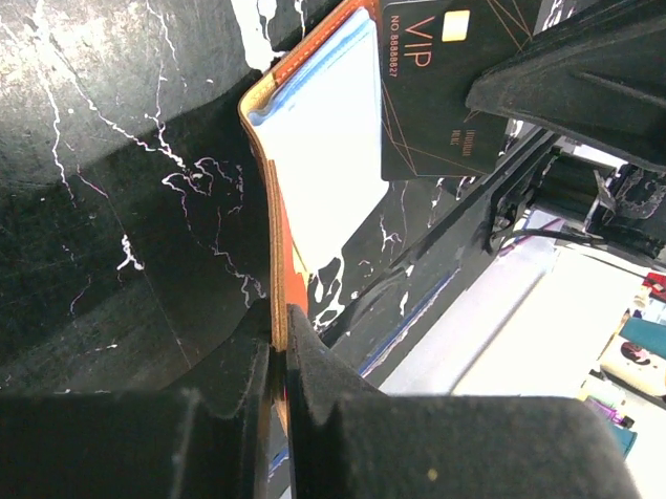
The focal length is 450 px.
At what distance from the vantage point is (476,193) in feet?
1.28

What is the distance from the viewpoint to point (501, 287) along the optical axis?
0.64m

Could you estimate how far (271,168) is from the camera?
0.13m

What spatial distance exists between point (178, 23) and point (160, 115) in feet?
0.09

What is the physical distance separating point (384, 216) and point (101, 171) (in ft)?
0.59

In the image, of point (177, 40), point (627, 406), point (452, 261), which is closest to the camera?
point (177, 40)

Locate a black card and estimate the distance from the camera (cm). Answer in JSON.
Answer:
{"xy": [424, 93], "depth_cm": 19.8}

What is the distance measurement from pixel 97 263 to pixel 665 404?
10.262ft

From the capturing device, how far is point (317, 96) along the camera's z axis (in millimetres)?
162

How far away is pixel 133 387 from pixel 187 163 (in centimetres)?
9.3

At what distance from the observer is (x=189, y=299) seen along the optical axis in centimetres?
17.5

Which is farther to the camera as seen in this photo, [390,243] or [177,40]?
[390,243]

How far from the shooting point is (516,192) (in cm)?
44.6

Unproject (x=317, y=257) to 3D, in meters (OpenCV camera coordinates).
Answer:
(-0.008, 0.004, 0.211)

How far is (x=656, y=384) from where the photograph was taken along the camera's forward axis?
8.450 feet

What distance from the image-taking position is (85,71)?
109mm

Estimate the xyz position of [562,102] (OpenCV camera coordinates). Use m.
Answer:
(0.088, -0.057, 0.185)

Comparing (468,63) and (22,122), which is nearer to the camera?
(22,122)
